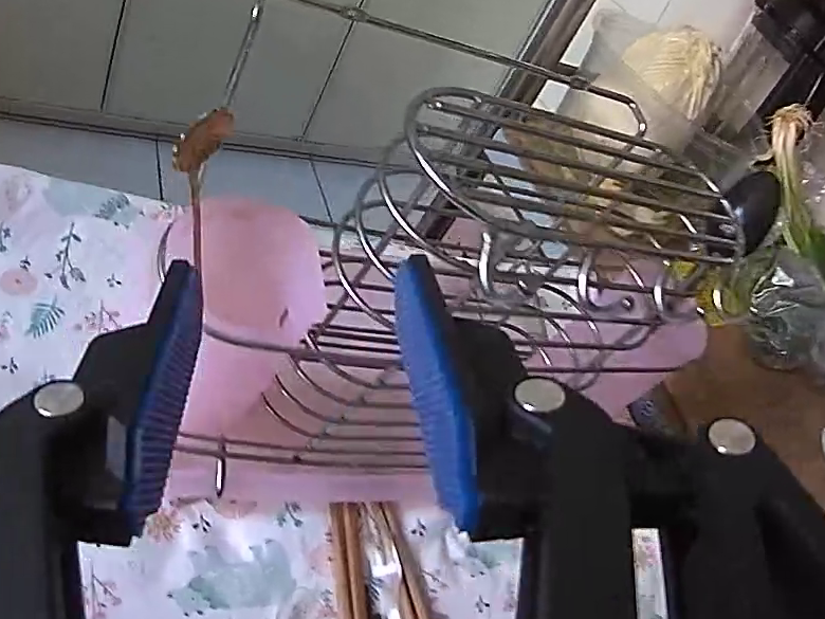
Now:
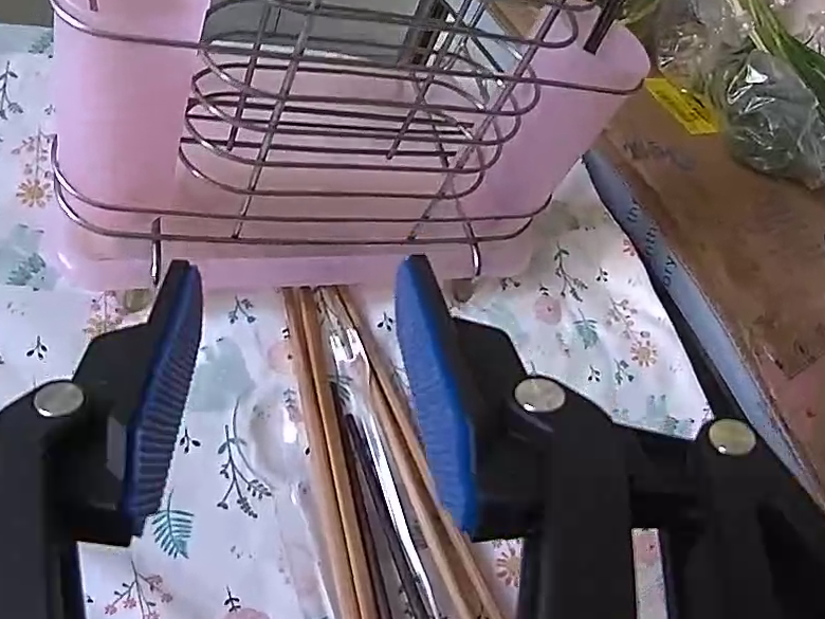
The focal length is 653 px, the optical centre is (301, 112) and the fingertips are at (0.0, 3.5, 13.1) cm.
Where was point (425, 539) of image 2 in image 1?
out of view
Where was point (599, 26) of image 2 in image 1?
[664, 311]
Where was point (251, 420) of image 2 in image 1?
[290, 617]
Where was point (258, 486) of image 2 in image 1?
out of view
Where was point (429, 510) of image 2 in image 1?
out of view
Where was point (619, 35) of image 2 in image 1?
[685, 319]
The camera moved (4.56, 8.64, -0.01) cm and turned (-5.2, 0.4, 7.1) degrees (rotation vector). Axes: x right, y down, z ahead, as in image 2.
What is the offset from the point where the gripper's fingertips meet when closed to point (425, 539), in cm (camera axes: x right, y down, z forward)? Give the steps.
In image 1: out of view, so can't triangulate
Estimated depth ≈ 24.6 cm
Right of the camera ≈ 5.6 cm
Down from the camera ≈ 19.3 cm
Offset = (right, down, depth) − fingertips = (5.6, 19.3, 24.6) − (0.0, 3.5, 13.1) = (5.6, 15.8, 11.5) cm
Is that point where the fingertips would close? no
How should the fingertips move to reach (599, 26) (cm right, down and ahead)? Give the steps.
In image 1: (664, 311)
Lens distortion: too large to triangulate
Estimated depth ≈ 28.0 cm
Right of the camera ≈ 13.9 cm
Down from the camera ≈ -4.0 cm
Offset = (right, down, depth) − fingertips = (13.9, -4.0, 28.0) − (0.0, 3.5, 13.1) = (13.9, -7.5, 14.9) cm
Is that point where the fingertips would close? no
